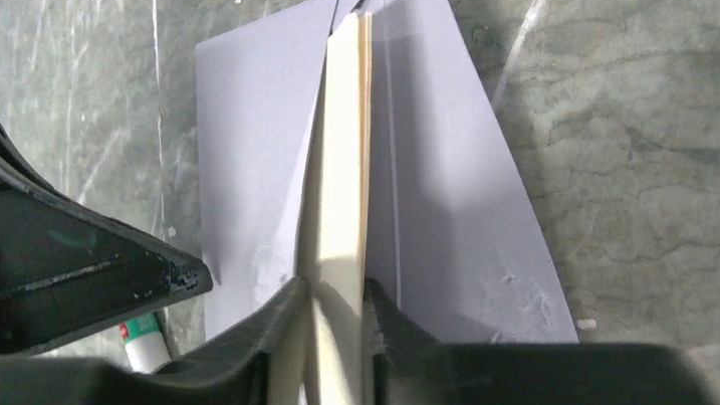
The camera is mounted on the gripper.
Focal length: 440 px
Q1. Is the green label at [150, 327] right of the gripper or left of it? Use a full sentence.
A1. Aligning the TCP with the green label at [150, 327] requires a shift to the left.

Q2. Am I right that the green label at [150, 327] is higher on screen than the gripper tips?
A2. No.

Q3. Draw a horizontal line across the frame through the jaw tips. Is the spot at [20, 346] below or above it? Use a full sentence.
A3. The spot at [20, 346] appears below the jaw tips in the frame.

